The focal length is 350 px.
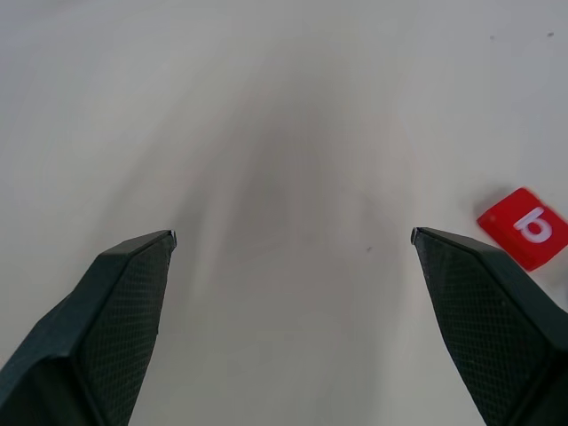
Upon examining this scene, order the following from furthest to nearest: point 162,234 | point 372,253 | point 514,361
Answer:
point 372,253 > point 162,234 > point 514,361

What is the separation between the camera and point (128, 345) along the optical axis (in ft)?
0.229

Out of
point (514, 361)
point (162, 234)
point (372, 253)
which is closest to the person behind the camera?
point (514, 361)

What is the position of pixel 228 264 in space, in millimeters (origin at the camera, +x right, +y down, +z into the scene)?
(-22, 22, 151)

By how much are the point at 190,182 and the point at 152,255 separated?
0.096 metres

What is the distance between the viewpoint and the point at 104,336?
2.43 inches

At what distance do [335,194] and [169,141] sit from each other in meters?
0.094

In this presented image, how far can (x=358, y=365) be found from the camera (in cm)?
11.7

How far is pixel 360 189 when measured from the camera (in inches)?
6.99

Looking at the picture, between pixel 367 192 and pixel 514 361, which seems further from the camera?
pixel 367 192

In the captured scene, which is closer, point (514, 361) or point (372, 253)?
point (514, 361)

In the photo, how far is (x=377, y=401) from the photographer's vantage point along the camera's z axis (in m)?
0.109

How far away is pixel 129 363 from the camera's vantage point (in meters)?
0.070

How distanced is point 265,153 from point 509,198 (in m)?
0.124

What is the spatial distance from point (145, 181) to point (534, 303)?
0.539 ft

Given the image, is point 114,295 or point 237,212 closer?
point 114,295

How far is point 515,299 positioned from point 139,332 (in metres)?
0.074

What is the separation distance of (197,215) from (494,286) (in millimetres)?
129

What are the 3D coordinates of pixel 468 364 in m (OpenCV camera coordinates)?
(0.041, 0.033, 0.075)

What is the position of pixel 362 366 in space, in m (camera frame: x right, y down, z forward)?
(0.028, 0.051, 0.117)

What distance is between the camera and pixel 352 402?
10.9 centimetres

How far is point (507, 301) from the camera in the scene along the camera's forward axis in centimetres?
6.3

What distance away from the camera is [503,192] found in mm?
178
